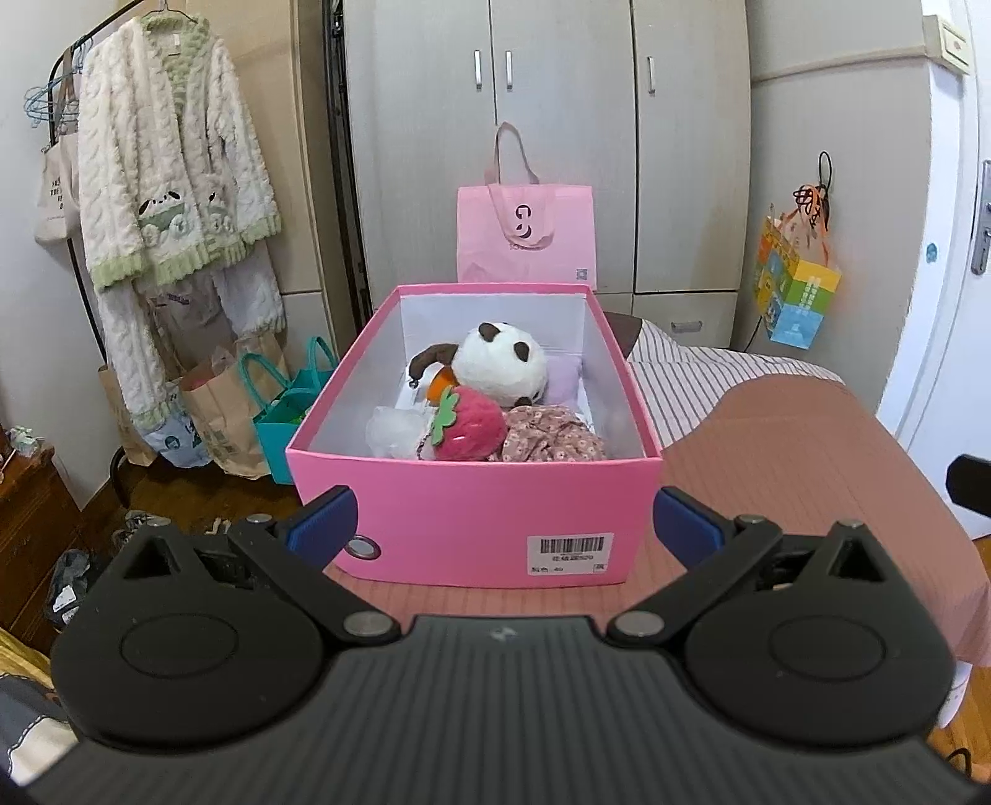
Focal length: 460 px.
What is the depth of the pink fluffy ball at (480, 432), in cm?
32.4
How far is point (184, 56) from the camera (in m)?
0.666
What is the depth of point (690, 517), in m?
0.107
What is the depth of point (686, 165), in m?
1.030
